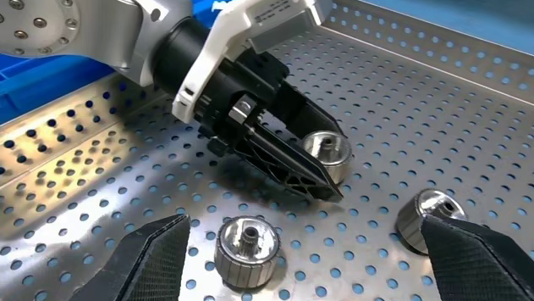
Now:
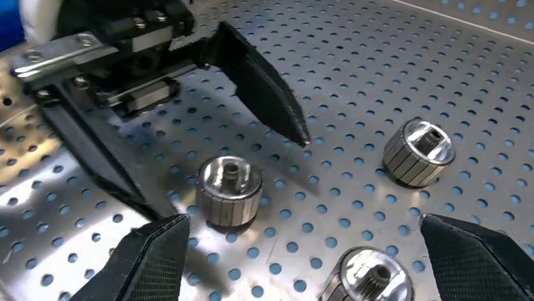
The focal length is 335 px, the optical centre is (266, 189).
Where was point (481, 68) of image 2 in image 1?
[493, 132]
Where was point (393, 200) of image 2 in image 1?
[406, 267]
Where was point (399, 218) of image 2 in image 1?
[412, 286]
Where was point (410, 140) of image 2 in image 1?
[423, 207]
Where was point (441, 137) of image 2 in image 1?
[454, 209]
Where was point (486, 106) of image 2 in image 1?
[498, 171]
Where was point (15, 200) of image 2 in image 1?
[43, 246]
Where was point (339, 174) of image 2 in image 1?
[354, 237]
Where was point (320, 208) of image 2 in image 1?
[334, 271]
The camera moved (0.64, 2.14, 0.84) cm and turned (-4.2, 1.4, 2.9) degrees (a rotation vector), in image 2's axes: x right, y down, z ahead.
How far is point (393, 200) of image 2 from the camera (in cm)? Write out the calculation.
In image 1: (406, 267)
Lens distortion: small
Without the rotation = (406, 267) rotated by (4.2, -1.4, -2.9) degrees = (398, 234)
Disparity in y = 234 - 200 = 34 px
Pixels from centre = 234 - 189 = 45 px
Depth = (focal length * move down - pixels from centre * move ahead) / disparity = (335 * 2.14 - 45 * 0.84) / 34 = (716.9 - 37.8) / 34 = 679.1 / 34 = 20.0 cm
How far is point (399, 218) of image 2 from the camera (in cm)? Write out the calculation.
In image 1: (412, 286)
Lens distortion: small
Without the rotation = (412, 286) rotated by (4.2, -1.4, -2.9) degrees = (404, 252)
Disparity in y = 252 - 218 = 34 px
Pixels from centre = 252 - 189 = 63 px
Depth = (focal length * move down - pixels from centre * move ahead) / disparity = (335 * 2.14 - 63 * 0.84) / 34 = (716.9 - 52.92) / 34 = 663.98 / 34 = 19.5 cm
